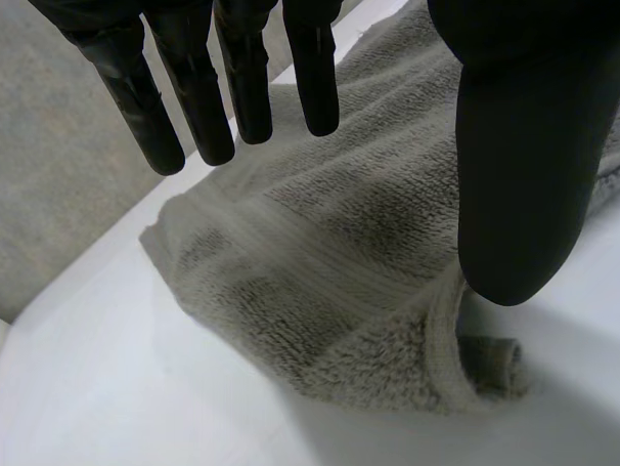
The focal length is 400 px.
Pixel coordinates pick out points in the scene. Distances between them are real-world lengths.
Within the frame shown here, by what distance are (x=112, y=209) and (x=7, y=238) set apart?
139 millimetres

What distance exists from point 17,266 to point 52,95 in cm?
24.8

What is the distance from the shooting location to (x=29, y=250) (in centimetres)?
57.9

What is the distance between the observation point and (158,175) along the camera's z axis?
24.67 inches

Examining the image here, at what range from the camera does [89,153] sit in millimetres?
579

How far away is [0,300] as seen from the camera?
1.906ft

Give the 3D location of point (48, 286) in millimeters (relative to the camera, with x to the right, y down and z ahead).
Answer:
(-382, 78, 588)

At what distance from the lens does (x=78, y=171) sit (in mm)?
579

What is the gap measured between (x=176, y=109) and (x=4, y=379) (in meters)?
0.41

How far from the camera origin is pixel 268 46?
650 millimetres

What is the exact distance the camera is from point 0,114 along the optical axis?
523mm

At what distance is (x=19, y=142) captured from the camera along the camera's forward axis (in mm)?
540

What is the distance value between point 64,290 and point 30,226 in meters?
0.13

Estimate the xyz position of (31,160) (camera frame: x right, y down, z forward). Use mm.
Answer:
(-382, -100, 551)

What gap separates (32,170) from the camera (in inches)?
21.83

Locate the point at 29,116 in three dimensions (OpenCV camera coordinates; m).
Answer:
(-0.375, -0.156, 0.536)

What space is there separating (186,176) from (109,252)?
0.14 m

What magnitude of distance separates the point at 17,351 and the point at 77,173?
0.843ft
